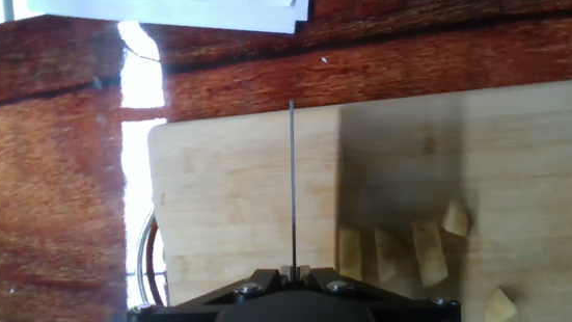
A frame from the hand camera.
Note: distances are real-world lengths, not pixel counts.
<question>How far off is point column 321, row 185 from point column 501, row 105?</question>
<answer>128 millimetres</answer>
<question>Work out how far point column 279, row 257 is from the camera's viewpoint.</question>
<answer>337 millimetres</answer>
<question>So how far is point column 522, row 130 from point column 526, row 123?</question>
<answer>5 millimetres</answer>
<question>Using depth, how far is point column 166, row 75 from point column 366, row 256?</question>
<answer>202 millimetres</answer>
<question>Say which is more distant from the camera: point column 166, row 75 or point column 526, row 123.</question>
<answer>point column 166, row 75</answer>
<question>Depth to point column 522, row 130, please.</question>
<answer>292 millimetres</answer>
